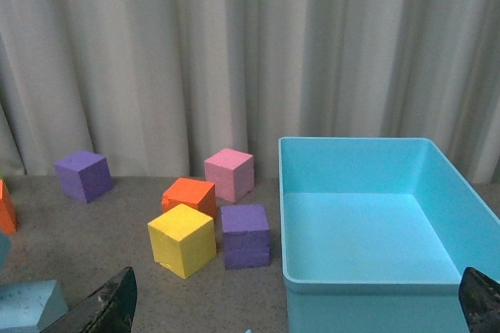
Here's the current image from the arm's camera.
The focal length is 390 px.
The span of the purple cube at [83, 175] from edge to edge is 8.7 centimetres.
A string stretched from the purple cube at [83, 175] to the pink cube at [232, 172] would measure 24.1 centimetres.
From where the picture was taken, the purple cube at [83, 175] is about 63.2 centimetres away.
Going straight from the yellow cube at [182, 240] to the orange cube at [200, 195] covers 10.2 centimetres.
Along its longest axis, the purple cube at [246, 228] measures 8.1 centimetres.
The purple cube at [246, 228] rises 6.3 centimetres from the table.
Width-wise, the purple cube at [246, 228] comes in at 5.7 centimetres.
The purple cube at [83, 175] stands 6.2 centimetres high.
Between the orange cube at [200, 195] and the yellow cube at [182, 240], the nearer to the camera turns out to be the yellow cube.
